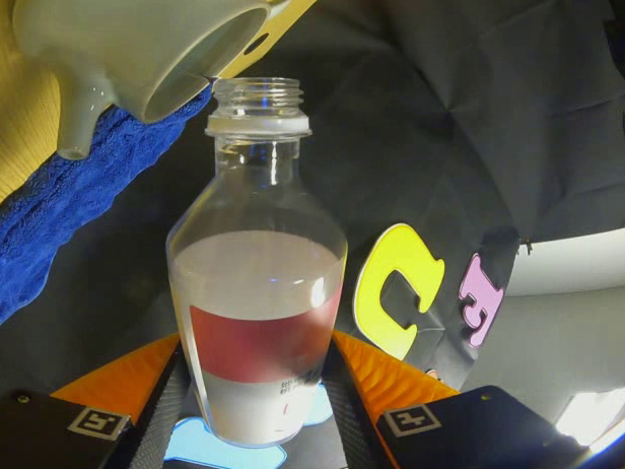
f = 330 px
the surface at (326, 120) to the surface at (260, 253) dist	60 centimeters
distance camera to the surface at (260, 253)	9 centimeters
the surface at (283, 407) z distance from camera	11 centimeters
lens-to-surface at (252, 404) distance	11 centimeters
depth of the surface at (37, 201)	16 centimeters
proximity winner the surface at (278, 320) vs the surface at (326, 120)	The surface at (278, 320)
